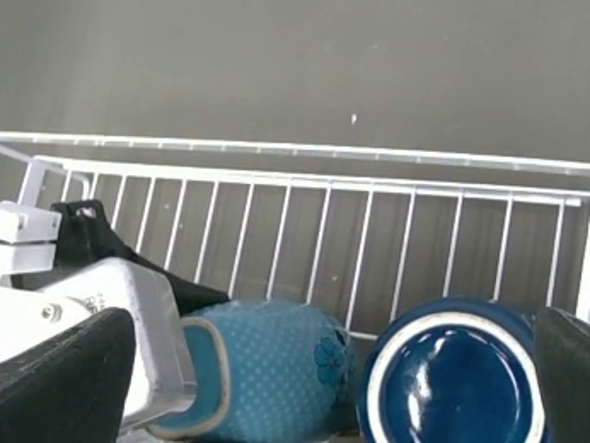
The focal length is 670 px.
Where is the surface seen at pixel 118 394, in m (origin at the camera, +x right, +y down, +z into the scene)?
(-0.036, 0.036, 0.140)

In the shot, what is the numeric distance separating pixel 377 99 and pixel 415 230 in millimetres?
94

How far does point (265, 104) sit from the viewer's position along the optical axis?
481mm

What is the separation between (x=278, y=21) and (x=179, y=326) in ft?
1.147

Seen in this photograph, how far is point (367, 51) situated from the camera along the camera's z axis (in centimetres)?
45.1

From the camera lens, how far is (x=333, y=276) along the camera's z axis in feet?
1.407

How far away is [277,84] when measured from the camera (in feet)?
1.576

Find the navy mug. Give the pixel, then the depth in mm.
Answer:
[456, 406], 252 mm

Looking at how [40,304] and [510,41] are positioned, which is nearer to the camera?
[40,304]

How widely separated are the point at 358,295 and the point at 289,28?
7.99 inches

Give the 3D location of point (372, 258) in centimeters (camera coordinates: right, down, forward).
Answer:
(4.9, 2.3, 41.9)

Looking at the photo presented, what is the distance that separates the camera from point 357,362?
0.404 meters

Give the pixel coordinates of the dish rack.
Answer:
(282, 152)

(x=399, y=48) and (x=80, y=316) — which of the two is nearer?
(x=80, y=316)

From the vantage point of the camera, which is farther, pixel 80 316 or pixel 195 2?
pixel 195 2

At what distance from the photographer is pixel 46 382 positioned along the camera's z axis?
0.107m

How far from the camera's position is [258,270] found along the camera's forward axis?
1.497 feet

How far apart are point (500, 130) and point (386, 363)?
19.4 centimetres

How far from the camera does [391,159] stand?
1.394ft
